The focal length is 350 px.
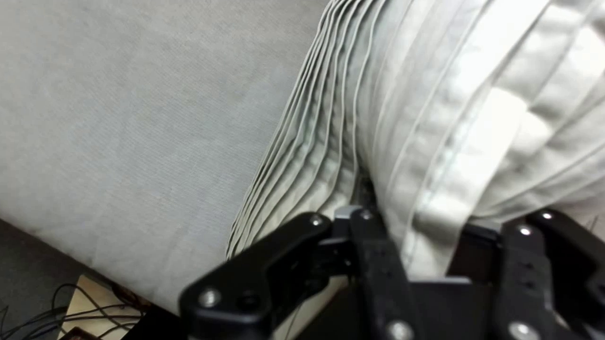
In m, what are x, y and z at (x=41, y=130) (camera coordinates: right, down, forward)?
(-0.317, -0.049, 0.417)

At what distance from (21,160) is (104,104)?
0.441ft

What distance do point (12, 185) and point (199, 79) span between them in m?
0.282

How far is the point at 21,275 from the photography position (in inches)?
38.47

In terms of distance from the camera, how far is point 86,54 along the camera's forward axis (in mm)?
395

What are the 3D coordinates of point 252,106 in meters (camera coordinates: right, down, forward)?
(-0.059, -0.071, 0.385)

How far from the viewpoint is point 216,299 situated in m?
0.085

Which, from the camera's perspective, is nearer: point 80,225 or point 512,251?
point 512,251

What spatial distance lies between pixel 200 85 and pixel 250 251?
0.323 metres

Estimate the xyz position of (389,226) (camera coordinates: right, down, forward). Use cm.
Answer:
(2.9, 2.0, 12.1)

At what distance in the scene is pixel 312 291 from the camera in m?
0.121

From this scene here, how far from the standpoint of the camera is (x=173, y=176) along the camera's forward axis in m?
0.407

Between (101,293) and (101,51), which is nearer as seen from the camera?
(101,51)

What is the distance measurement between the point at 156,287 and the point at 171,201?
118 mm

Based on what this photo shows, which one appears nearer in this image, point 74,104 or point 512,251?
point 512,251

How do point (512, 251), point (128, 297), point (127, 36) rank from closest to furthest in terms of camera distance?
1. point (512, 251)
2. point (127, 36)
3. point (128, 297)

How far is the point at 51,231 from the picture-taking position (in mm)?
443

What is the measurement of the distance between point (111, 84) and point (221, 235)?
8.49 inches

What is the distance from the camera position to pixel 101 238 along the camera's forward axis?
0.433m

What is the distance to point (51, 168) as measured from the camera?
16.72 inches

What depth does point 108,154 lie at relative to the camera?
0.412 metres

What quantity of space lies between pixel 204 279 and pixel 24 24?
1.533 feet

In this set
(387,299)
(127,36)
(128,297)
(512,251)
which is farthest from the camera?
(128,297)
